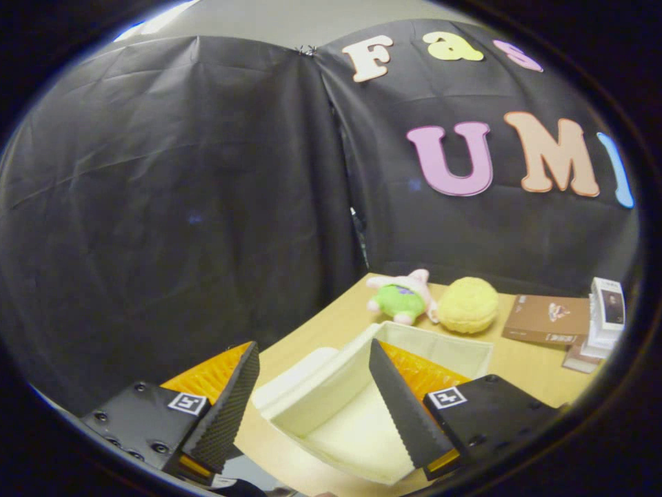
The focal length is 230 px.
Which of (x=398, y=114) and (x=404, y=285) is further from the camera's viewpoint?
(x=398, y=114)

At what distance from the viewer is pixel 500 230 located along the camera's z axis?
63.9cm

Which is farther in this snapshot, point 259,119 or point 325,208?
point 325,208

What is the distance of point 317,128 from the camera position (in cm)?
79.5

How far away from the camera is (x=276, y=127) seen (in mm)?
649

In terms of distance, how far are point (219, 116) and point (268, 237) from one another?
1.512 feet

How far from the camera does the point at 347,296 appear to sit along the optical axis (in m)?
0.771

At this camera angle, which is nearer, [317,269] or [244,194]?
[244,194]

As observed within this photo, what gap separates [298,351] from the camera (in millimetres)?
529

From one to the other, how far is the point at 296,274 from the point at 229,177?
39.8 cm

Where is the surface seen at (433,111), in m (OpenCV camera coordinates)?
(0.401, -0.601, 0.644)

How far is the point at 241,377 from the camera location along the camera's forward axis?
9.1 centimetres

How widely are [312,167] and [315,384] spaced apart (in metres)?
0.780

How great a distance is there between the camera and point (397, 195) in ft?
2.947

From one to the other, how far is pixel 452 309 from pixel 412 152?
0.680m

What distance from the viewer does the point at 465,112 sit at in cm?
55.8

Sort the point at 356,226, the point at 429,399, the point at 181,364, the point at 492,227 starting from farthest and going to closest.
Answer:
1. the point at 356,226
2. the point at 492,227
3. the point at 181,364
4. the point at 429,399

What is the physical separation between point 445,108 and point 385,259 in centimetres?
81.2

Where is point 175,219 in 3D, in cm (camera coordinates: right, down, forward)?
(-36.7, -8.3, 44.3)

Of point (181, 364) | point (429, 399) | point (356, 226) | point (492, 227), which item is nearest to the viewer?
point (429, 399)

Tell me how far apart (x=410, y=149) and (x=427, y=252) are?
483 mm

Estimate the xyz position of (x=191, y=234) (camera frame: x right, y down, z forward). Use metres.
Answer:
(-0.338, -0.043, 0.477)

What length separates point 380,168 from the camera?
0.889 metres
